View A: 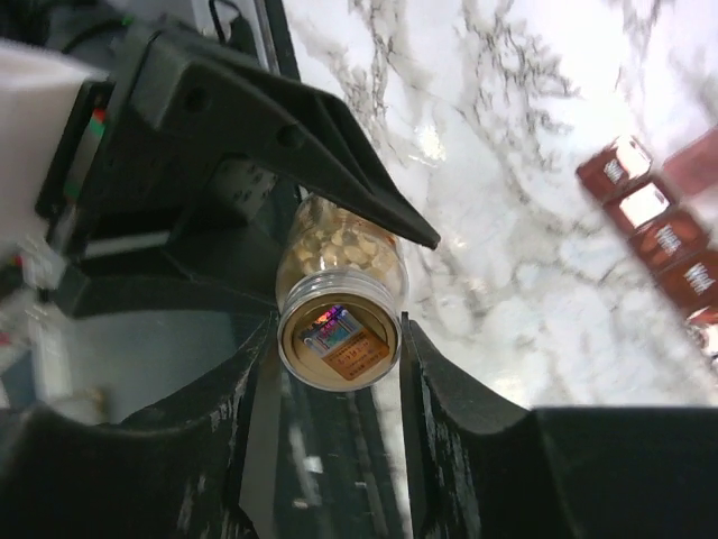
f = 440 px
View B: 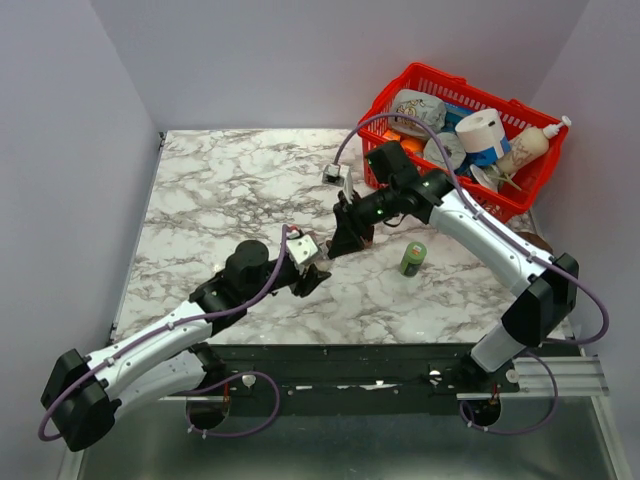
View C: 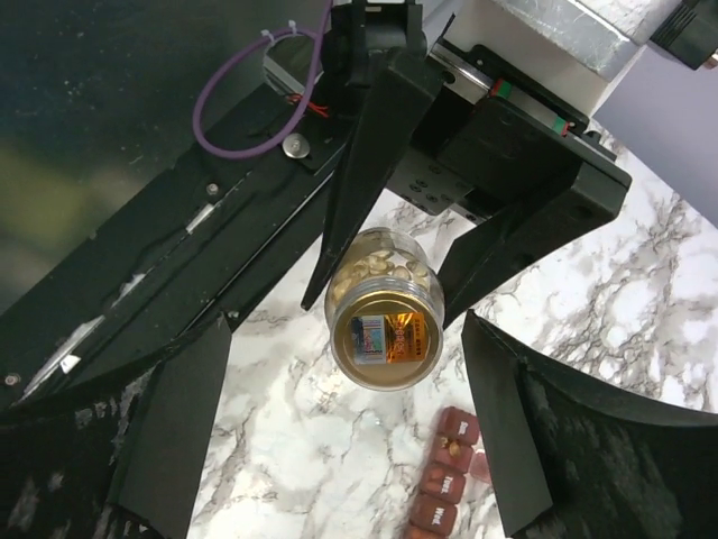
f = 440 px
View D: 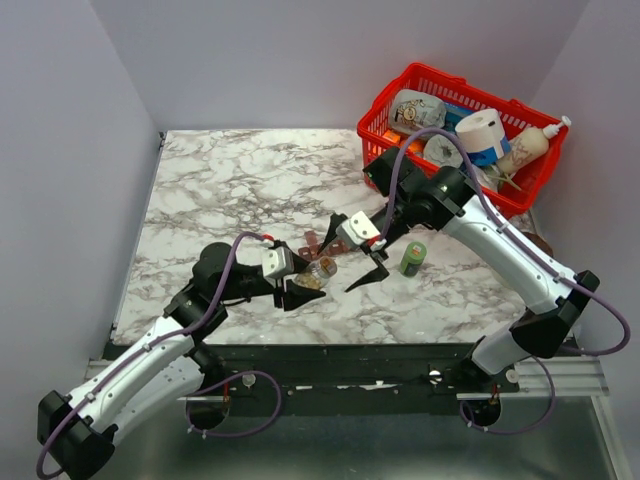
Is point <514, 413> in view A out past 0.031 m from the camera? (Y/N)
Y.
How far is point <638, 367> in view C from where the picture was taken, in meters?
0.532 m.
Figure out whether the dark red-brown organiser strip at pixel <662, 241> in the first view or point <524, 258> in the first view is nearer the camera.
The dark red-brown organiser strip at pixel <662, 241> in the first view.
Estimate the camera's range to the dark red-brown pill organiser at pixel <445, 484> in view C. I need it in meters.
0.418 m.
